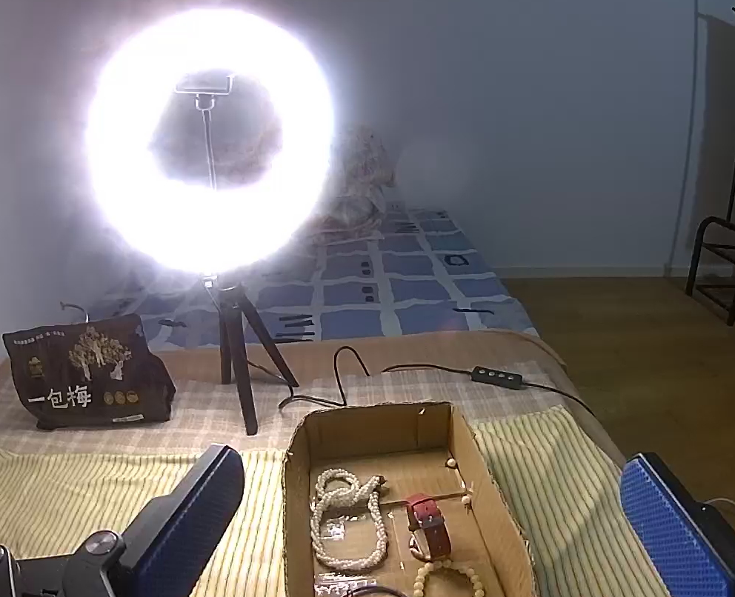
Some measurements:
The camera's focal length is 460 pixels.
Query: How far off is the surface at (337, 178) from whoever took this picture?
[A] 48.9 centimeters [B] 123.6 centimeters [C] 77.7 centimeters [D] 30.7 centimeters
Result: [B]
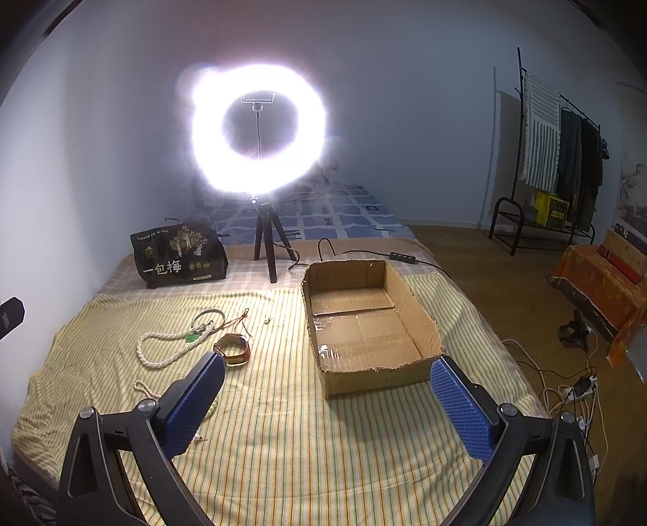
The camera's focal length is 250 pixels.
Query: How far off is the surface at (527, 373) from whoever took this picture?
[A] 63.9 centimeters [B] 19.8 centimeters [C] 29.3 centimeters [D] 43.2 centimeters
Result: [A]
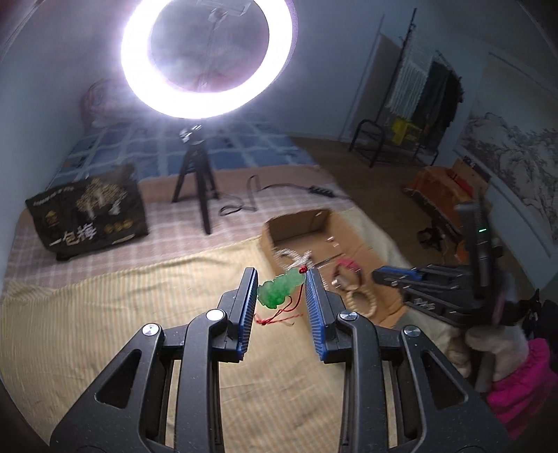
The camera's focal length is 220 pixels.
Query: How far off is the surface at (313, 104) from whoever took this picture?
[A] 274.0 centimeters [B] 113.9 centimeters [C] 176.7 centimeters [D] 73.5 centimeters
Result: [C]
